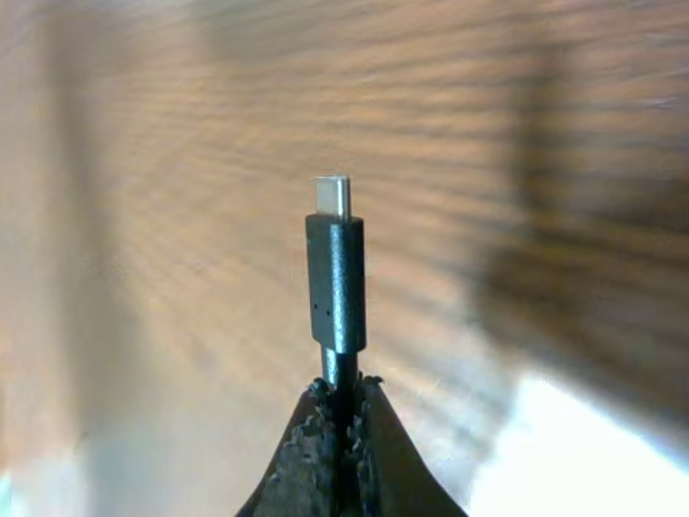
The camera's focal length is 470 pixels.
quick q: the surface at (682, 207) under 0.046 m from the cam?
Nope.

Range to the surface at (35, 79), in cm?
The estimated depth of the surface at (35, 79) from the camera is 40.7 cm.

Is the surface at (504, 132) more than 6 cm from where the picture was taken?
Yep.

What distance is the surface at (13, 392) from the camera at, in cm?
The camera sees the surface at (13, 392) at a depth of 60.3 cm.

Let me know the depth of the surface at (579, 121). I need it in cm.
The surface at (579, 121) lies at roughly 9.5 cm from the camera.

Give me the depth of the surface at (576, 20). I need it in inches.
In this image, the depth of the surface at (576, 20) is roughly 3.7 in.

